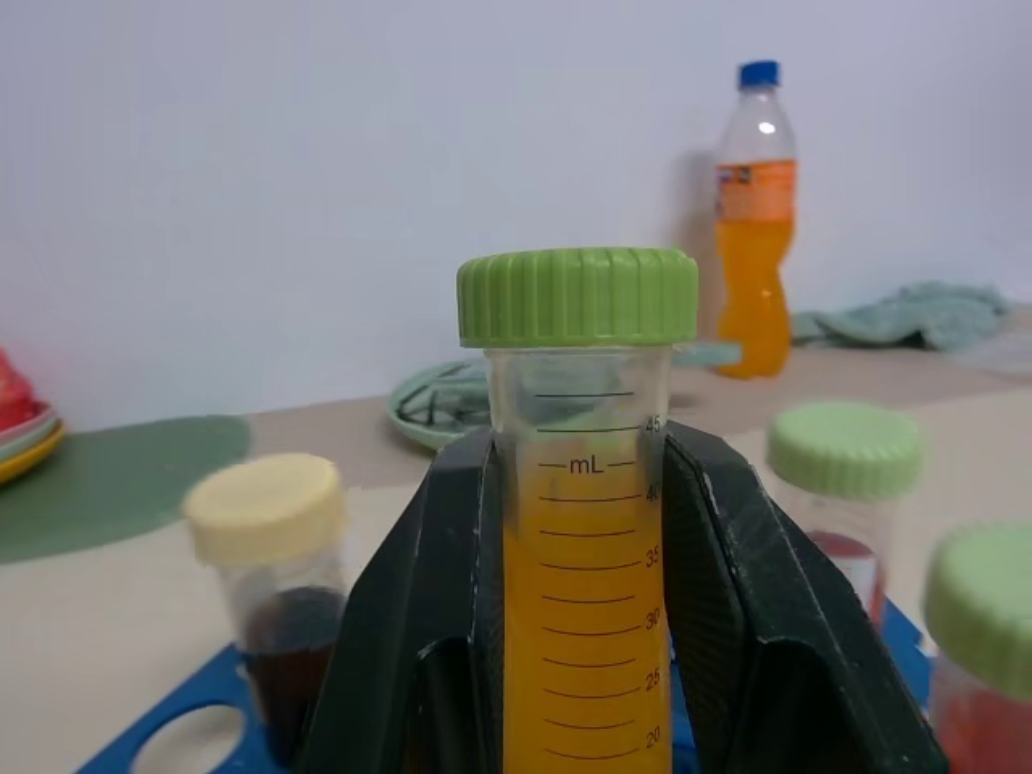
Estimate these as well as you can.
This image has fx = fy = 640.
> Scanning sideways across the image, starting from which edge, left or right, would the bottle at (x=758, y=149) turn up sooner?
right
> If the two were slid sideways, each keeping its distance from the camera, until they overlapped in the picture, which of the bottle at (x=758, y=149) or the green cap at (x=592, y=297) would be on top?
the green cap
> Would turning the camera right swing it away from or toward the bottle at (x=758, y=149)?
toward
